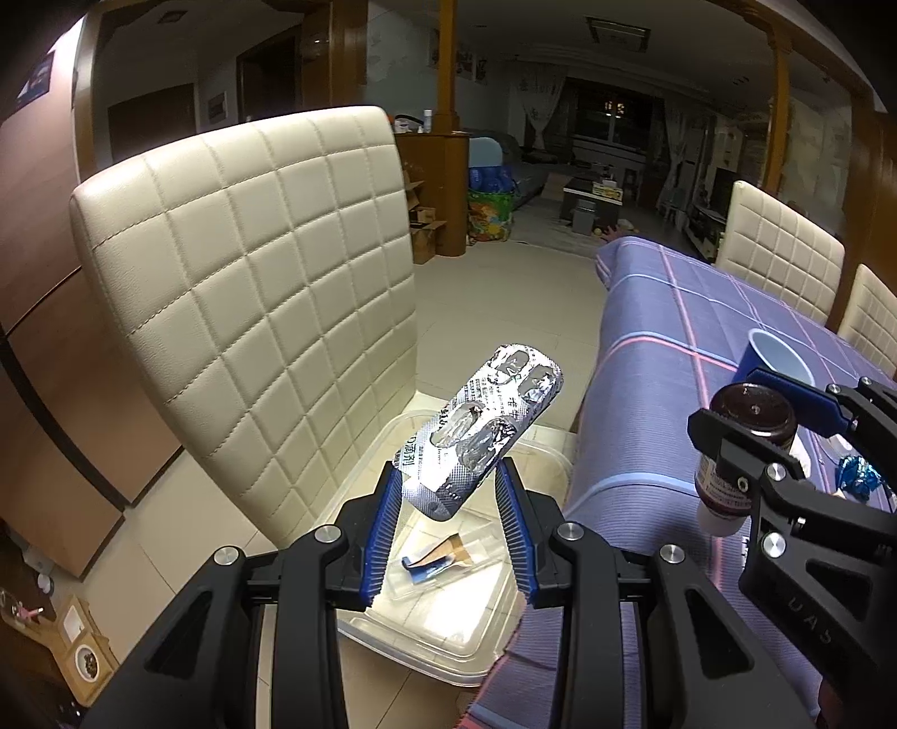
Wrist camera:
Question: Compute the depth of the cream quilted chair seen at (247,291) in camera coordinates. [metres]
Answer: 0.255 metres

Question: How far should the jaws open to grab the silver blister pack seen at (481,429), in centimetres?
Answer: 2.7 centimetres

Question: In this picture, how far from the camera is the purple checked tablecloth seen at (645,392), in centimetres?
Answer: 23.8 centimetres

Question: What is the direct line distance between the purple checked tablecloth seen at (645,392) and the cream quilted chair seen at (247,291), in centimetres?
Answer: 34.0 centimetres

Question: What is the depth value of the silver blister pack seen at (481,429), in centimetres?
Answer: 10.9 centimetres

